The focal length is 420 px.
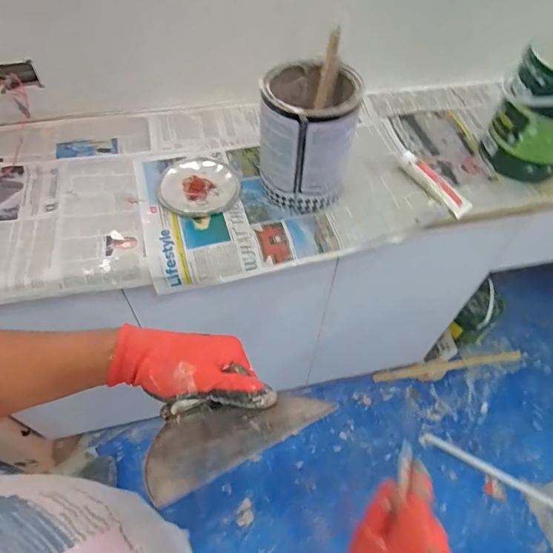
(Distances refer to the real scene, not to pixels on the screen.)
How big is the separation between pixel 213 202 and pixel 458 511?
1211 millimetres

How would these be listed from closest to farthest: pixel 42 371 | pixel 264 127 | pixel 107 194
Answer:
pixel 42 371 → pixel 264 127 → pixel 107 194

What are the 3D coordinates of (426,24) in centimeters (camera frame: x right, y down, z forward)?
(35.8, -60.2, 101.2)

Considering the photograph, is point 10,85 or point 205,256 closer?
point 205,256

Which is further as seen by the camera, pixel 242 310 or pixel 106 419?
pixel 106 419

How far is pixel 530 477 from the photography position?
1390 millimetres

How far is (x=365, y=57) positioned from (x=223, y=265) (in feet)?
2.388

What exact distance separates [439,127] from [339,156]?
39.8 cm

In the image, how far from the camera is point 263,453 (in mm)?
1403

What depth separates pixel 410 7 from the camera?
987mm

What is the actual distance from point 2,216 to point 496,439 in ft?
5.135

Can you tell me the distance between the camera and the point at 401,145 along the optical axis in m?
0.919

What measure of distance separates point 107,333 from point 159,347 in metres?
0.048

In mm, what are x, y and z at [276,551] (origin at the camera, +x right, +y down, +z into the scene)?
(-1, 797, 1231)

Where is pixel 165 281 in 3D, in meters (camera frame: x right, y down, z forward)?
(-0.188, 0.008, 0.721)

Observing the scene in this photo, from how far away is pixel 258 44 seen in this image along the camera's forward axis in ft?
3.462

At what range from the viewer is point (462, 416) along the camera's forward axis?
4.878 ft

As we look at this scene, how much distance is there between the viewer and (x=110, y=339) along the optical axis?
0.374 metres

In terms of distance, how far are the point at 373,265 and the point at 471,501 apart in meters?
0.882

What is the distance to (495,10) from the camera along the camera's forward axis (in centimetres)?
95.5

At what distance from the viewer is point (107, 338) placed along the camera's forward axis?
0.375 metres

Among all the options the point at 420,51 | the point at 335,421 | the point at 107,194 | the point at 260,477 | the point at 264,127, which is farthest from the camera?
the point at 335,421

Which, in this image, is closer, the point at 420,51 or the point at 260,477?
the point at 420,51
